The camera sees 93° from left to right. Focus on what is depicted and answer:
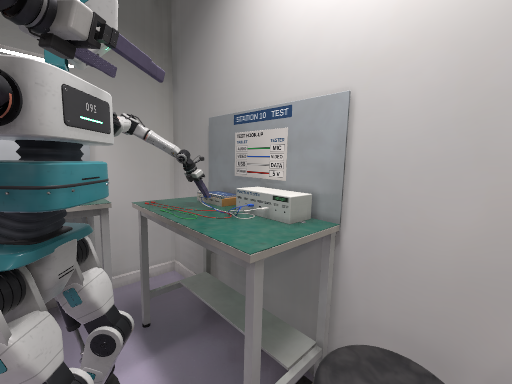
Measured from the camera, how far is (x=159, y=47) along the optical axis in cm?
201.0

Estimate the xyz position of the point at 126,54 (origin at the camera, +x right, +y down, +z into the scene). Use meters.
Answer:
(-0.221, -0.234, 0.412)

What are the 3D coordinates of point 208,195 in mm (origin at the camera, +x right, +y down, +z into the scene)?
(-274, 20, 1395)

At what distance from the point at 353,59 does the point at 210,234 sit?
0.895 metres

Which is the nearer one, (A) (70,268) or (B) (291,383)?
(A) (70,268)

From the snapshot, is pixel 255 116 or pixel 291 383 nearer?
pixel 291 383

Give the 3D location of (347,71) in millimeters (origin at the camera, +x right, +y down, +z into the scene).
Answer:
(379, -500, 1001)

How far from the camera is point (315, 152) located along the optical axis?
1.117 meters

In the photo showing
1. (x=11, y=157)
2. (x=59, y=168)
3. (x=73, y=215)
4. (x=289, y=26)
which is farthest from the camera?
(x=11, y=157)

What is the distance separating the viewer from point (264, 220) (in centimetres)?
108.5

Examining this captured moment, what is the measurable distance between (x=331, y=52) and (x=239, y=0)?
0.787 meters

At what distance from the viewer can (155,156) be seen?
208.7cm

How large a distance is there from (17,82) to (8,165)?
0.594ft

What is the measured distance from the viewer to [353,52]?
97.8 centimetres

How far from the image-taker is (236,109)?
152.5cm

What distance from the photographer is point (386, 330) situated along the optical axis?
0.961 meters

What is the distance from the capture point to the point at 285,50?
1.220 m

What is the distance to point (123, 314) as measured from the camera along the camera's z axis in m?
0.916

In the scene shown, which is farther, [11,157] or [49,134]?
[11,157]

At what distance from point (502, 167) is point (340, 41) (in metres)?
0.736

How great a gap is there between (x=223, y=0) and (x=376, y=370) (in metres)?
1.979

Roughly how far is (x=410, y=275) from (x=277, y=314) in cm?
78.1

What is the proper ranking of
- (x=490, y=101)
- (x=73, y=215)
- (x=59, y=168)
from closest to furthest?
(x=59, y=168) → (x=490, y=101) → (x=73, y=215)
